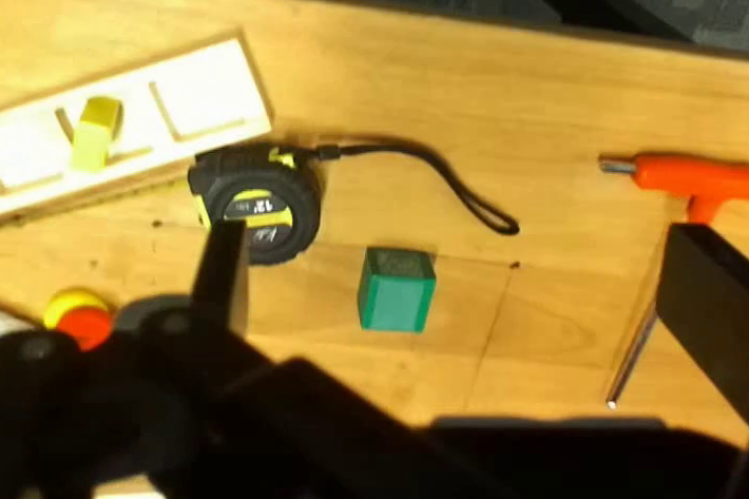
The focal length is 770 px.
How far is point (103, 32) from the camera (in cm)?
38.8
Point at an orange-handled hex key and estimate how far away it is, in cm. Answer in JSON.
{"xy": [699, 176], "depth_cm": 41.9}
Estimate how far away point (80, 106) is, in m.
0.399
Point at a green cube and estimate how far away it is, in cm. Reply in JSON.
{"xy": [397, 289], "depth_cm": 43.2}
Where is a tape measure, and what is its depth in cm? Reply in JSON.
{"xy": [262, 205], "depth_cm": 39.6}
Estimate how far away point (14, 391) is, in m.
0.098
